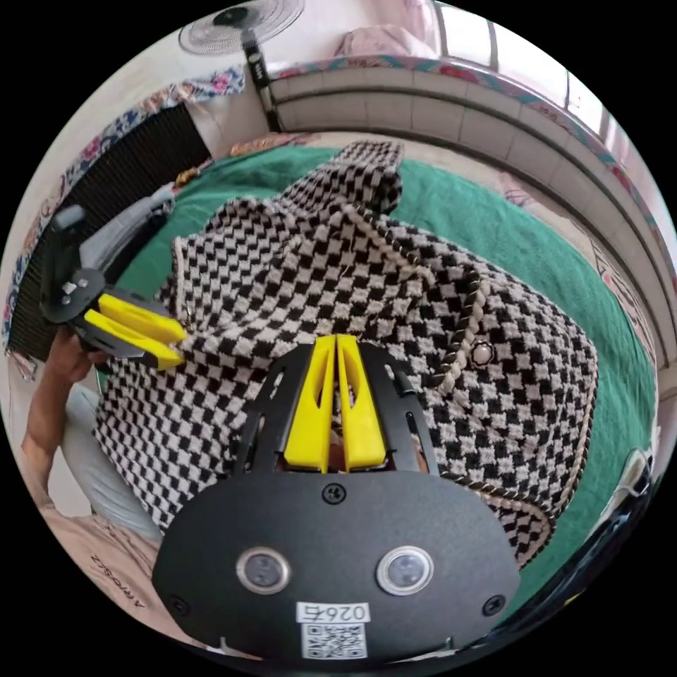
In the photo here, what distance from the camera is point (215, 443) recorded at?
0.194 metres

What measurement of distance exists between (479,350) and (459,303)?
5.8 centimetres

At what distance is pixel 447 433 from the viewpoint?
0.547ft

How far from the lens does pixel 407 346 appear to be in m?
0.205

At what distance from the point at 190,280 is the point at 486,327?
1.382 feet

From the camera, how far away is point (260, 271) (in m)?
0.259

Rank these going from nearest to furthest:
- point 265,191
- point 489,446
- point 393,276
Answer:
point 489,446
point 393,276
point 265,191

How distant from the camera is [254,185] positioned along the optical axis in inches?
16.33

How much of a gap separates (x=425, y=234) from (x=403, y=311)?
109 millimetres

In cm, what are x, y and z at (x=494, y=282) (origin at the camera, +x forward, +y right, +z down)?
(18.2, 17.5, -6.9)

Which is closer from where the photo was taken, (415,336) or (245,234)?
(415,336)

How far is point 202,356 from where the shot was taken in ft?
0.733

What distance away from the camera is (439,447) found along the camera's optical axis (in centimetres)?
16.3

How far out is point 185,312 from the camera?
24.8 centimetres

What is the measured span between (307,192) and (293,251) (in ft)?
0.504

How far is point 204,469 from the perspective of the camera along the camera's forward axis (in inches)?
7.18

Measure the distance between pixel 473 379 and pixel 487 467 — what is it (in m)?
0.097

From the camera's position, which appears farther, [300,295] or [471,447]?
[300,295]

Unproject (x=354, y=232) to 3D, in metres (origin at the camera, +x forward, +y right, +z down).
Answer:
(0.238, 0.016, -0.145)

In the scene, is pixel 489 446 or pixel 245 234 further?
pixel 245 234

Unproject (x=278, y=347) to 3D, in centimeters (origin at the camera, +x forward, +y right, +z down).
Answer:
(21.7, -7.2, 0.5)

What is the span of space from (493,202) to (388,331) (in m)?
0.367

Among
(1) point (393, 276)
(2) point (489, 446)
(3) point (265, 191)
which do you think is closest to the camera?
(2) point (489, 446)
